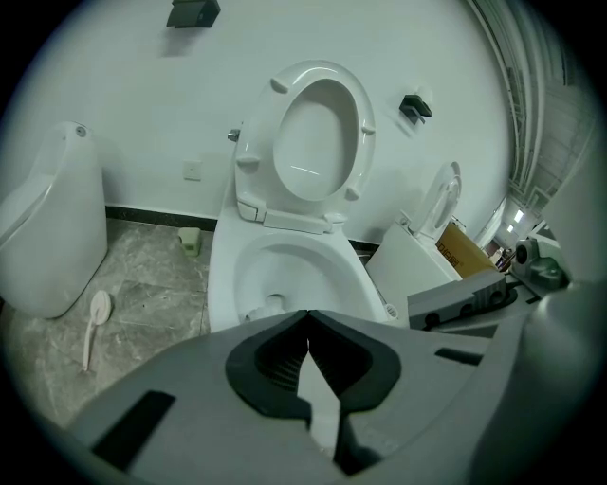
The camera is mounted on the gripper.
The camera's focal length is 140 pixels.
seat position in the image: (319, 140)
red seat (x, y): No red seat visible
